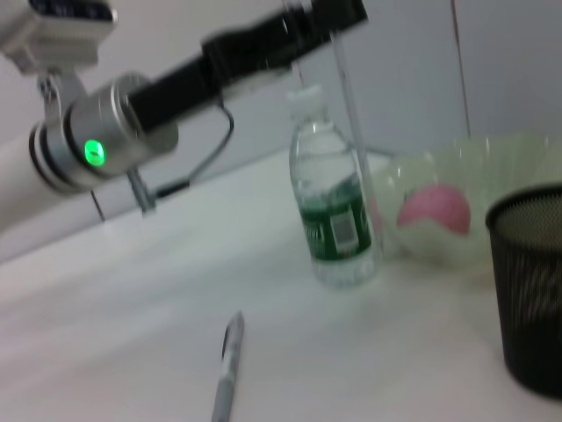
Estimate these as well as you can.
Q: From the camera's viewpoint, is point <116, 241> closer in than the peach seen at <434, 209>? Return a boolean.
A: False
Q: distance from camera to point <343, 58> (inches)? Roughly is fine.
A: 32 inches.
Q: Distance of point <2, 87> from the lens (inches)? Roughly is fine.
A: 30 inches.
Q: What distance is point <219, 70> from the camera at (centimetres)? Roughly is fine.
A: 34 centimetres.
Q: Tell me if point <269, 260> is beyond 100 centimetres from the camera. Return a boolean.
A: False
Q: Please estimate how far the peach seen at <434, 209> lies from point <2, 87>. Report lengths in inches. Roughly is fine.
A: 24 inches.
